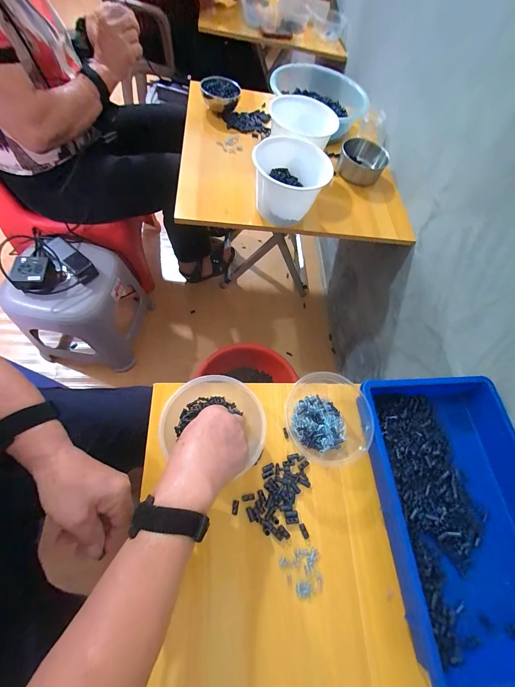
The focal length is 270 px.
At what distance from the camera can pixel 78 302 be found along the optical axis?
721 mm

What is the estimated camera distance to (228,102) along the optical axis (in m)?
0.802

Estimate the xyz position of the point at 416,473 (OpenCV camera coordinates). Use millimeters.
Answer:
(252, 206, 426)

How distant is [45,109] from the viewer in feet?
1.664

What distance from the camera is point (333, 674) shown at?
1.058ft

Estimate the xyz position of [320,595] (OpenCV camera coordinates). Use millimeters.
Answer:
(83, 330, 353)

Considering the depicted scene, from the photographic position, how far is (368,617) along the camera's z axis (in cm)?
35.2

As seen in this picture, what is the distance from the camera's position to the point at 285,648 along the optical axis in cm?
33.2

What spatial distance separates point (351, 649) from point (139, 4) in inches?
85.05

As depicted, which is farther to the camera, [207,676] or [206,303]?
[206,303]

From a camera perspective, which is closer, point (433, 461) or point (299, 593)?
point (299, 593)

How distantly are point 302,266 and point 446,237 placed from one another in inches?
23.08

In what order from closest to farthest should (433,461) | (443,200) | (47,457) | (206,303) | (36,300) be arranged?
(47,457) → (433,461) → (443,200) → (36,300) → (206,303)

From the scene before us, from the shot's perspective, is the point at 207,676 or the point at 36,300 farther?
the point at 36,300

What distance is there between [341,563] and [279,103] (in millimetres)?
956

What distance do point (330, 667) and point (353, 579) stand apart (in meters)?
0.092

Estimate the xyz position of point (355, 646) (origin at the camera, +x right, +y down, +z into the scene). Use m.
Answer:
(0.121, 0.374, 0.333)

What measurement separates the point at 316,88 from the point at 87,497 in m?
1.190

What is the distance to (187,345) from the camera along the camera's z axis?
1058mm

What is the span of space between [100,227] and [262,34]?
3.677ft

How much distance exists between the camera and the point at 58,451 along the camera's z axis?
285 millimetres

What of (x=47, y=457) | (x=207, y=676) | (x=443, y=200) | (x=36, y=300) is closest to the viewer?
(x=47, y=457)

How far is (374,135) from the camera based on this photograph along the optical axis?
82.5 centimetres
